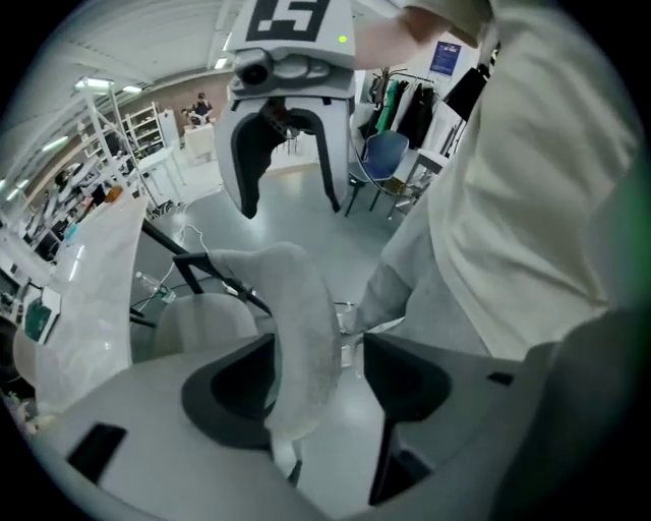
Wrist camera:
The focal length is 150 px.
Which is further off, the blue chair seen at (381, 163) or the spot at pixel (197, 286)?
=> blue chair seen at (381, 163)
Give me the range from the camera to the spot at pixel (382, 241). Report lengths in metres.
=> 1.47
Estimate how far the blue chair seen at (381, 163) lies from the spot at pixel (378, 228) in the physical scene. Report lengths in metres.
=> 0.67
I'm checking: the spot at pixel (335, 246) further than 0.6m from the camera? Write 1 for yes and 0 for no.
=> 1
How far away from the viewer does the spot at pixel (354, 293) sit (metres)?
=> 1.16
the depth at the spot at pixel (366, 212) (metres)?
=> 1.68
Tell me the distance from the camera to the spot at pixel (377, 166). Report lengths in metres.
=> 1.36
